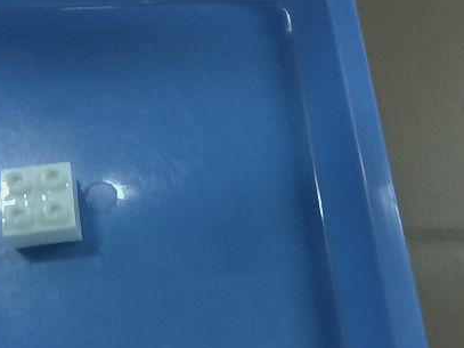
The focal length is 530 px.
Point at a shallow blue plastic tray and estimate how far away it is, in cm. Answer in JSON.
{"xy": [196, 74], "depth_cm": 28.6}
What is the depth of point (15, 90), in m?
0.280
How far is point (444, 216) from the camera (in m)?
0.267
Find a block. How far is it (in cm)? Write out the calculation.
Location: (39, 193)
Endpoints: (34, 166), (44, 245)
Span in the image = √((44 − 34)² + (245 − 166)²) = 80 px
Physical span ≈ 3.6 cm
Distance from the camera = focal length × physical span ÷ span in the image = 530 × 3.6 ÷ 80 = 23.9 cm
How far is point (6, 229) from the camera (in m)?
0.233
